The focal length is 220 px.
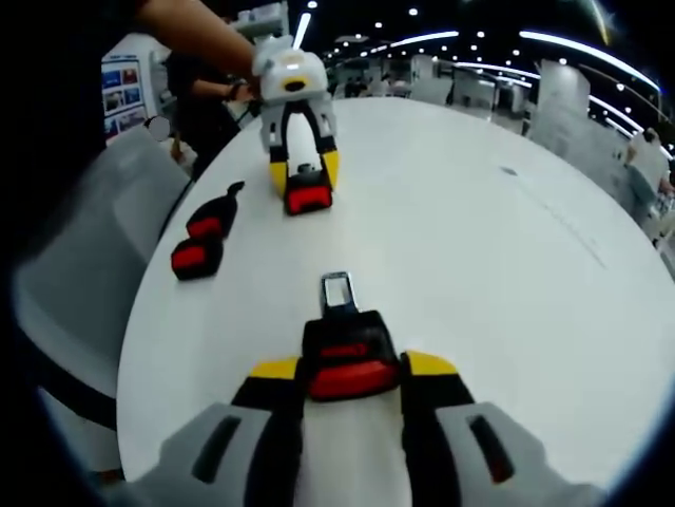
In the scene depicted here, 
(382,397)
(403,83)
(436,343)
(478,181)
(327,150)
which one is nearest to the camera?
(382,397)

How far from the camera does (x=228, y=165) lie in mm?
418

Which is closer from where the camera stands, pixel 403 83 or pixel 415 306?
pixel 415 306

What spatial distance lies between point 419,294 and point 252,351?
125mm

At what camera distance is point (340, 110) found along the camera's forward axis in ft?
2.777

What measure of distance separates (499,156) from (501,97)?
5584 millimetres

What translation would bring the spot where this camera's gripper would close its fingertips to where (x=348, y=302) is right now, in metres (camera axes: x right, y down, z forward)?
(-0.002, -0.032, 0.024)

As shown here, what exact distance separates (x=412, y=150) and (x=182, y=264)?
0.415 metres

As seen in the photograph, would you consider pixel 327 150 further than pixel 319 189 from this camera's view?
Yes

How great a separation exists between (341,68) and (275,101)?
5.776 metres

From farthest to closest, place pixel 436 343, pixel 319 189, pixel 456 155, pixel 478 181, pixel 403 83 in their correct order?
1. pixel 403 83
2. pixel 456 155
3. pixel 478 181
4. pixel 319 189
5. pixel 436 343

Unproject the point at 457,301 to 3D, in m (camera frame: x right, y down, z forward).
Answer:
(0.083, 0.032, 0.148)

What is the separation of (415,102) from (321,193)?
4.375ft

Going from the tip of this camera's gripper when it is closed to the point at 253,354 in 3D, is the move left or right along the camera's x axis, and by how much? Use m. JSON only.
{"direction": "left", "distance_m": 0.065}

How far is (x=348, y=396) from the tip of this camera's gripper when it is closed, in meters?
0.029

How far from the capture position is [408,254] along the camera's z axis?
0.610 ft

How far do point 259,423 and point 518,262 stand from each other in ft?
0.762

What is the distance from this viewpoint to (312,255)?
0.193 meters

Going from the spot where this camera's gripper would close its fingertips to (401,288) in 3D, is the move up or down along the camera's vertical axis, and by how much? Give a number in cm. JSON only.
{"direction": "up", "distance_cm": 3.9}

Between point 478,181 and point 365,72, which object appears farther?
point 365,72

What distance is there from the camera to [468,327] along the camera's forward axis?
132 mm

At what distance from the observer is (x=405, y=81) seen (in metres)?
3.786

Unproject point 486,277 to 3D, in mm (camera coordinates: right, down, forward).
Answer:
(120, 16, 161)

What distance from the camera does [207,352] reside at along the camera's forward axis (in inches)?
5.05

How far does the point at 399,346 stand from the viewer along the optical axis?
0.423 feet

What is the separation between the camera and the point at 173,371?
114mm

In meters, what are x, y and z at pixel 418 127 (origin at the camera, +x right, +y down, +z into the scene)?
(0.210, -0.376, 0.535)
